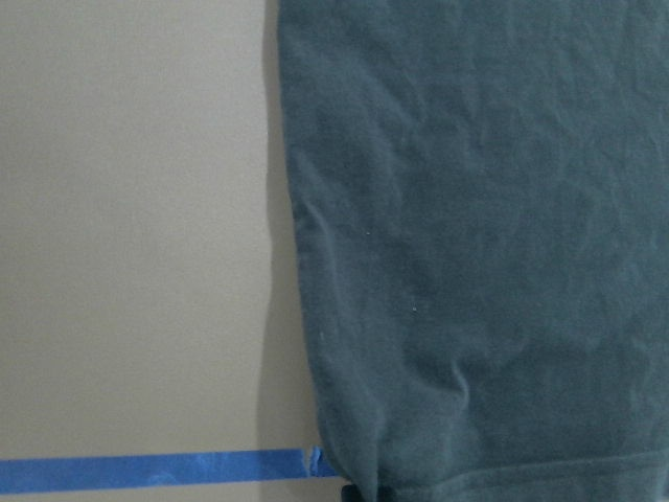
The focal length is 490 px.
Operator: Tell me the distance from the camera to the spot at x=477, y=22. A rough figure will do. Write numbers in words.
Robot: twenty-two centimetres
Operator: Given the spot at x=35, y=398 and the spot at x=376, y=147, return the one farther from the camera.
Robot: the spot at x=376, y=147
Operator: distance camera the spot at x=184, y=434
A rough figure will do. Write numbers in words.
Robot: sixteen centimetres
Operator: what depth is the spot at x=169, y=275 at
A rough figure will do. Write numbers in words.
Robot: sixteen centimetres
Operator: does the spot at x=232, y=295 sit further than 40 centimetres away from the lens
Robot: no
